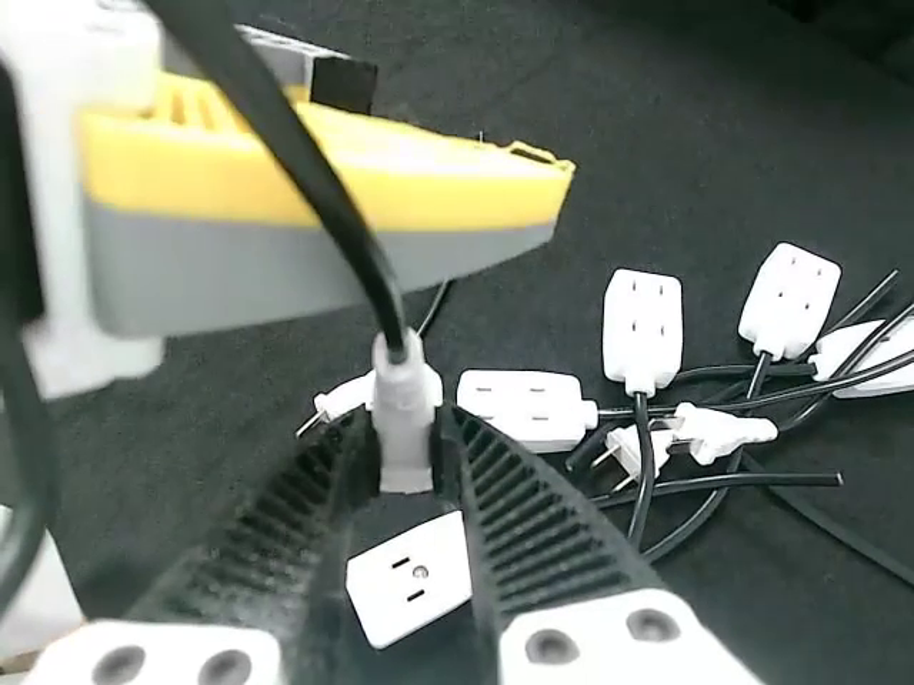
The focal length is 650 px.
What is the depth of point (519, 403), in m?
0.248
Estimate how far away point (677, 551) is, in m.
0.244
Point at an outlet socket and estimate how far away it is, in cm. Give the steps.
Position in the image: (409, 574)
Endpoints: (394, 536), (435, 619)
Span in the image = √((435 - 394)² + (619 - 536)²) = 93 px
True span ≈ 3.0 cm
Depth = focal length × true span / span in the image = 650 × 3.0 / 93 = 21.0 cm
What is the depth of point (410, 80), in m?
0.360
